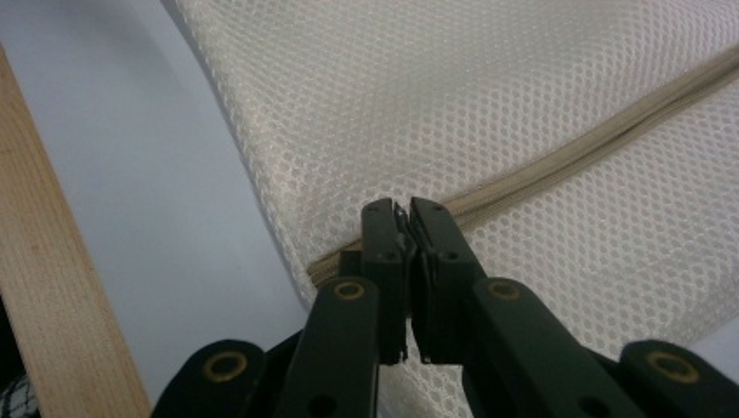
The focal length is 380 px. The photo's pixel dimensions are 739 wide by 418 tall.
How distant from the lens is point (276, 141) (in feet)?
0.38

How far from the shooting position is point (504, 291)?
0.07 m

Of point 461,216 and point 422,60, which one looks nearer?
point 461,216

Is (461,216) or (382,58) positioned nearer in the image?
(461,216)

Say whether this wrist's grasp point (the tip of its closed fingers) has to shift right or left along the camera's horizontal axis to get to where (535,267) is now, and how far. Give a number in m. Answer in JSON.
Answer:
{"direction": "right", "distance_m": 0.037}

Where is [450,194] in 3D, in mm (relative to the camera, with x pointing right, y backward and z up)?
(24, -109, 5)

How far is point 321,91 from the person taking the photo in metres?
0.13

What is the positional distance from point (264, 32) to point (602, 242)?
0.13 meters

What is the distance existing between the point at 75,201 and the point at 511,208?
13.7 cm

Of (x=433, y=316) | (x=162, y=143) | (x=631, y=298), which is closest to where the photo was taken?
(x=433, y=316)

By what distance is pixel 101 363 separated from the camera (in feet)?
0.36

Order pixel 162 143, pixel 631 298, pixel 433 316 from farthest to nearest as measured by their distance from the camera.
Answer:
pixel 162 143 → pixel 631 298 → pixel 433 316

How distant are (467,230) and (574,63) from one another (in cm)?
8.6

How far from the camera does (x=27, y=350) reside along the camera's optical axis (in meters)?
0.11

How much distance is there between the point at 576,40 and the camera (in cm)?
14.7

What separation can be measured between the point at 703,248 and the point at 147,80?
0.19 meters

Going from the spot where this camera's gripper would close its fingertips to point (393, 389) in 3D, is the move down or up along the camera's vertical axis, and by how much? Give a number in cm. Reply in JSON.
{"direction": "down", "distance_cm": 3.5}

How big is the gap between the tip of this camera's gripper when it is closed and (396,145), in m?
0.03

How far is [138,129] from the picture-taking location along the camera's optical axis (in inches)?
5.15

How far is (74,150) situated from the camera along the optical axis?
126mm

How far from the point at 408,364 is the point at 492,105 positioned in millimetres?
87

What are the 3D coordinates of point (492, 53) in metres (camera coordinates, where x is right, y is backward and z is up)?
(0.047, -0.143, 0.060)

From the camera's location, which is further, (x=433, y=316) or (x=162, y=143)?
(x=162, y=143)

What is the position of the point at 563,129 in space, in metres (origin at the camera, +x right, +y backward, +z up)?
(0.066, -0.126, 0.027)

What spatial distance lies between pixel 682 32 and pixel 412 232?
15.4 cm

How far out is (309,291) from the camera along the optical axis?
0.10 meters

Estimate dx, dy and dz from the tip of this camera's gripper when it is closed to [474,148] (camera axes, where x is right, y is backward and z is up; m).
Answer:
(0.024, -0.006, 0.027)
